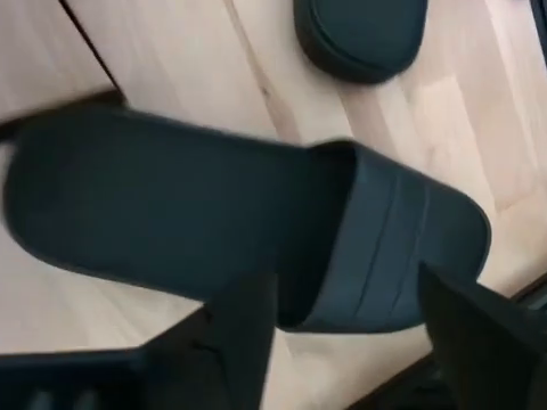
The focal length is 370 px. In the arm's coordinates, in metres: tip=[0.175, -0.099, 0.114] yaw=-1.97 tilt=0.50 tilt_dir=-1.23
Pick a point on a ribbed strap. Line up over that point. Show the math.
Ribbed strap: at (375, 256)
Spot straight below the gripper: (265, 240)
Error right in the picture ≈ 0.047 m
Error up in the picture ≈ -0.006 m
Picture right, in the arm's axes = (cos(yaw), sin(yaw)) = (cos(-1.97), sin(-1.97)) = (-0.389, -0.921)
Picture up, in the arm's axes = (-sin(yaw), cos(yaw)) = (0.921, -0.389)
Move = error right × picture right + error up × picture up = 0.047 × (-0.389, -0.921) + (-0.006) × (0.921, -0.389) = (-0.024, -0.041) m
Goal = tip + move = (0.175, -0.099) + (-0.024, -0.041) = (0.151, -0.140) m
Distance to move = √((-0.024)² + (-0.041)²) = 0.048 m
Lined up before moving (within 0.02 m)? 0.048 ≥ 0.02, so no
